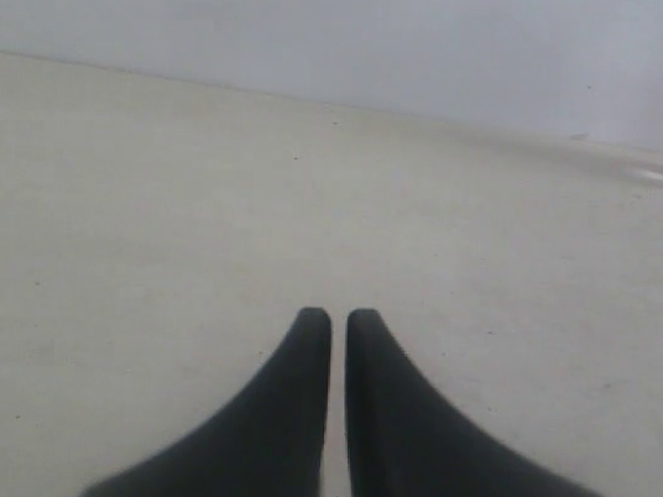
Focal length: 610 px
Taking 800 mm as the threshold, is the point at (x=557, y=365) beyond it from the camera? no
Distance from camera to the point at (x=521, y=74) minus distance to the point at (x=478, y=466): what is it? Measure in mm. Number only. 658
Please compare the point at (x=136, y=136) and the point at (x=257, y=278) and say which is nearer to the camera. point at (x=257, y=278)
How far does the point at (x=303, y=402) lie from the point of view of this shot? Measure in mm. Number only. 81
